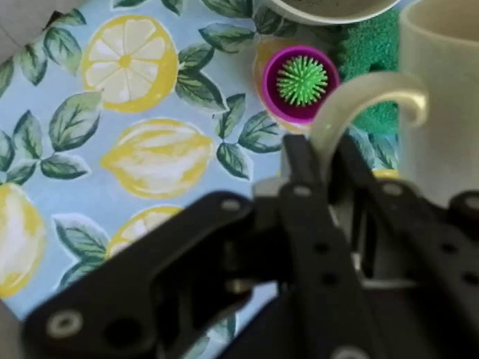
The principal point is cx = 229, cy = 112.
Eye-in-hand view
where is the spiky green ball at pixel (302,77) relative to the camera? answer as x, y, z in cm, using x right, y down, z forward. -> [5.5, -2.5, 38.1]
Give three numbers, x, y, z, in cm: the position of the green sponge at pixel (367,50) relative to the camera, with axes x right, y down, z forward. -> [10.5, -4.6, 38.6]
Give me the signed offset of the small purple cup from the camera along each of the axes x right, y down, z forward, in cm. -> [4.7, 0.3, 37.8]
